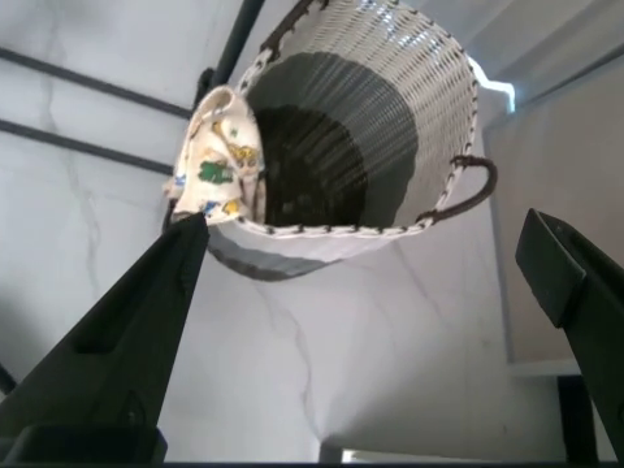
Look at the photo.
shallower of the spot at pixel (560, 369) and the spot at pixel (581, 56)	The spot at pixel (560, 369).
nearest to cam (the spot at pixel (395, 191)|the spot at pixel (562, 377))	The spot at pixel (395, 191).
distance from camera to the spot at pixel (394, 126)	0.843 metres.
